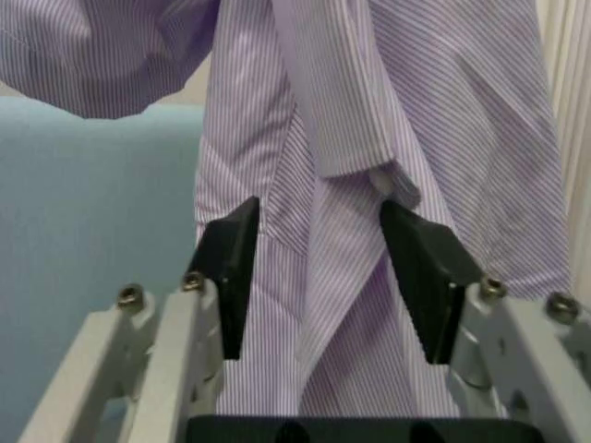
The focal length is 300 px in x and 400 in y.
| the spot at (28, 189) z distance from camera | 39.8 cm |
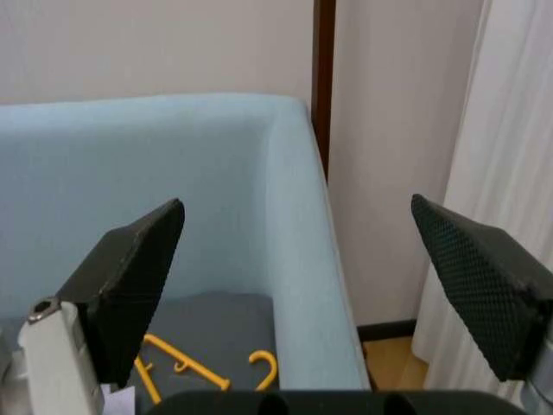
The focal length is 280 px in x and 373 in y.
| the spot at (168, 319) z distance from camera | 65.7 cm |
